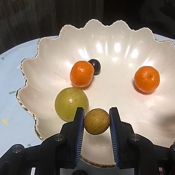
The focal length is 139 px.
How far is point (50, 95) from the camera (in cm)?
21.3
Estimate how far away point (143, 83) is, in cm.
22.3
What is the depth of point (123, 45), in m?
0.29
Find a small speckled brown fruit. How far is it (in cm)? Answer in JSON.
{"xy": [97, 121], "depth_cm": 10.6}
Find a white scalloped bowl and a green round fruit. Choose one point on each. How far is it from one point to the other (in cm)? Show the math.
White scalloped bowl: at (166, 62), depth ~ 25.2 cm
Green round fruit: at (69, 101), depth ~ 17.4 cm
Offset across the image ~ 18.5 cm
Depth offset = 25.2 - 17.4 = 7.8 cm
Distance = sqrt(offset across the image**2 + depth offset**2) = sqrt(18.5**2 + 7.8**2) = 20.1 cm
